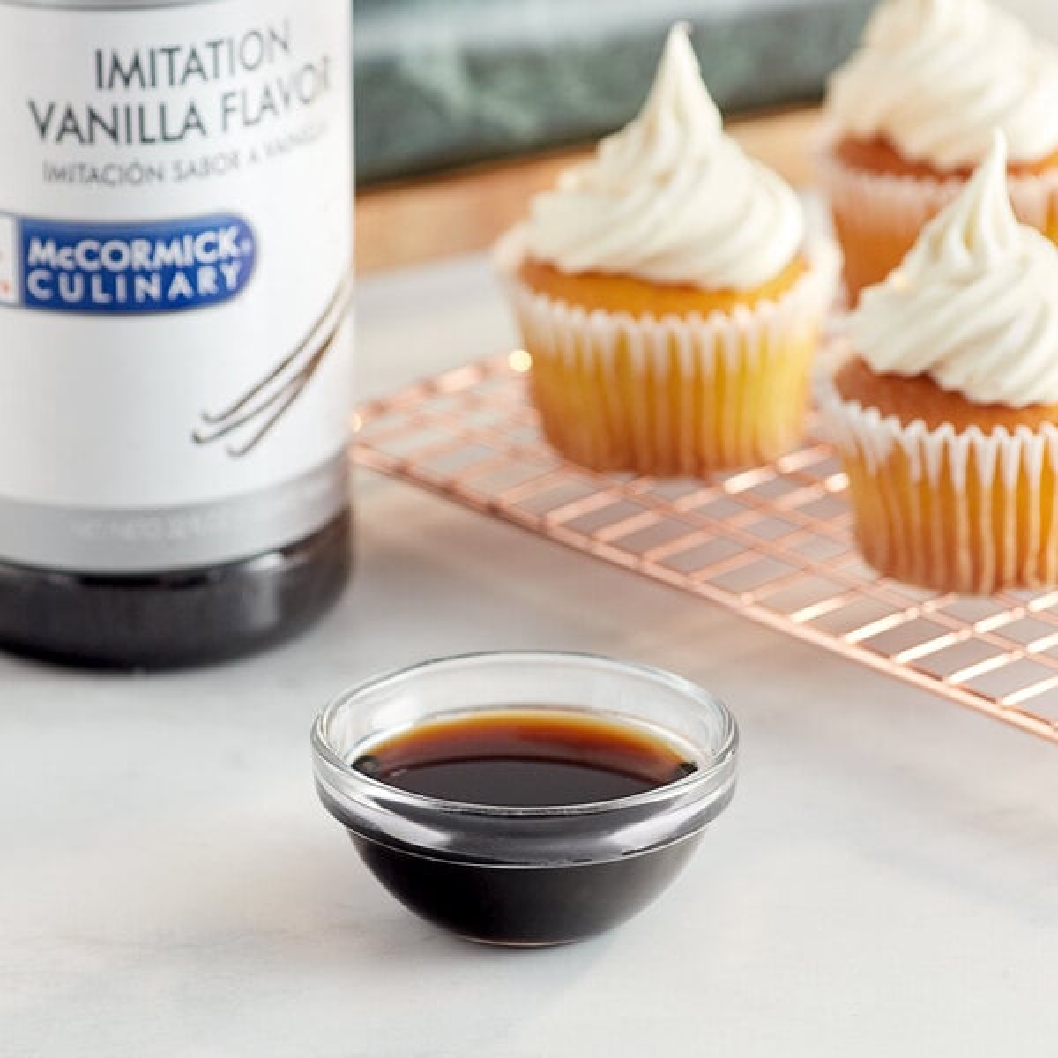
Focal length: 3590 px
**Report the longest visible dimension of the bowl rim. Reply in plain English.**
close to 6.8 centimetres

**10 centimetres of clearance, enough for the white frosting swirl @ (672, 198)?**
Yes

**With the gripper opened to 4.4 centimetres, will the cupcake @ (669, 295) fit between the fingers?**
No

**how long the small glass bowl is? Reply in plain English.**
Around 6.5 centimetres, longest side.

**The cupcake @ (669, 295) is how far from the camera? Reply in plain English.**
71.4 centimetres.

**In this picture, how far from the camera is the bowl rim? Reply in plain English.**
It's about 56.0 centimetres away.

